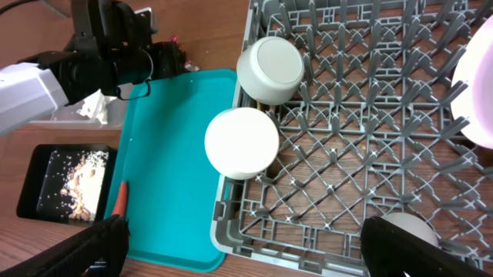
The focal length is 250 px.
The white bowl at 269,65 — how much sideways and how much up or down to line up?
Options: 3.9 cm right / 1.0 cm up | 3.9 cm left / 1.0 cm up
3.9 cm right / 1.0 cm up
if the hand moves 80 cm straight ahead, does it still fall short of the white bowl at 269,65
Options: Yes | No
No
